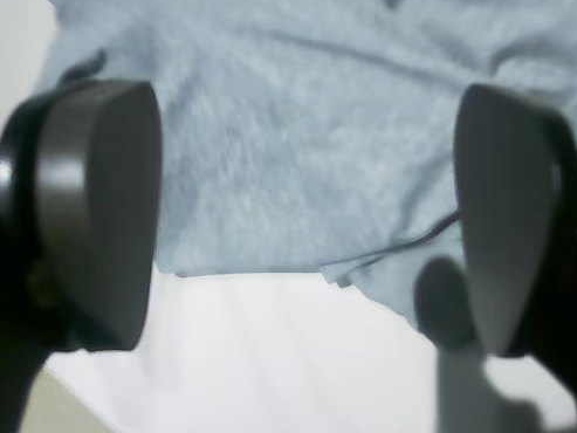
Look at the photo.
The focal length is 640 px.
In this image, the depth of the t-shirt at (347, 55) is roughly 36 cm.
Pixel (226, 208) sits 38 cm from the camera.
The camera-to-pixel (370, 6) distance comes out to 35 cm.
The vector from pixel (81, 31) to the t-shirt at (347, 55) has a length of 17 cm.
